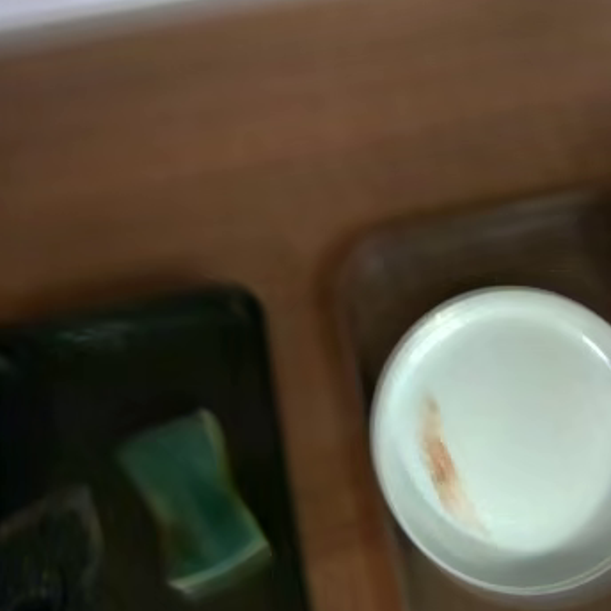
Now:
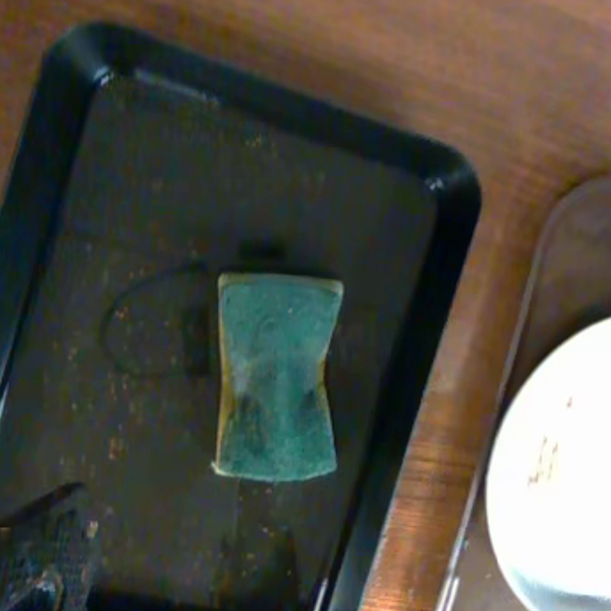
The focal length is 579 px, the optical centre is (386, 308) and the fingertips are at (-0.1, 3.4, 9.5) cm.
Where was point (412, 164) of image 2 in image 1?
[216, 305]
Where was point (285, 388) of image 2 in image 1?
[191, 502]
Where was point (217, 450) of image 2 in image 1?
[164, 569]
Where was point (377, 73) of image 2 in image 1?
[179, 262]
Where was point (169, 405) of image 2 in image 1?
[120, 555]
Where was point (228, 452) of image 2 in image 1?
[172, 567]
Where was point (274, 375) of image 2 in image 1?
[179, 497]
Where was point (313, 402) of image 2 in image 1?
[224, 501]
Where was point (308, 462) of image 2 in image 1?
[235, 548]
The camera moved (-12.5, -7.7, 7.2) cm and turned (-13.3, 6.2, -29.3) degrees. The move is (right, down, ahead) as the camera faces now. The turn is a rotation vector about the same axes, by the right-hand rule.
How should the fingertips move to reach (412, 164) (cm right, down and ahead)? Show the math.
In image 1: (216, 305)
Lens distortion: small
With the camera's turn undone = (216, 305) rotated by (13.3, -6.2, 29.3) degrees = (199, 63)
Shift in x = 199 - 412 = -213 px
Pixels from centre = 199 - 386 = -187 px
Depth = (focal length × move right - pixels from centre × move ahead) / shift = (579 × (-12.5) - (-187) × 7.2) / (-213) = (-7237.5 - (-1346.4)) / (-213) = -5891.1 / (-213) = 27.7 cm
Right of the camera = (x - centre x) × depth / focal length = (412 - 386) × 27.7 / 579 = 1.2 cm
Down from the camera = (y - centre y) × depth / focal length = (164 - 308) × 27.7 / 579 = -6.9 cm
Offset = (right, down, depth) - fingertips = (1.2, -6.9, 27.7) - (-0.1, 3.4, 9.5) = (1.3, -10.3, 18.2) cm
Between the fingers? no
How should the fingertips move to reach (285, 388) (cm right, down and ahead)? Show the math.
In image 1: (191, 502)
Lens distortion: small
With the camera's turn undone = (191, 502) rotated by (13.3, -6.2, 29.3) degrees = (88, 236)
Shift in x = 88 - 285 = -197 px
Pixels from centre = 88 - 386 = -298 px
Depth = (focal length × move right - pixels from centre × move ahead) / shift = (579 × (-12.5) - (-298) × 7.2) / (-197) = (-7237.5 - (-2145.6)) / (-197) = -5091.9 / (-197) = 25.8 cm
Right of the camera = (x - centre x) × depth / focal length = (285 - 386) × 25.8 / 579 = -4.5 cm
Down from the camera = (y - centre y) × depth / focal length = (388 - 308) × 25.8 / 579 = 3.6 cm
Offset = (right, down, depth) - fingertips = (-4.5, 3.6, 25.8) - (-0.1, 3.4, 9.5) = (-4.4, 0.2, 16.3) cm
Between the fingers? no
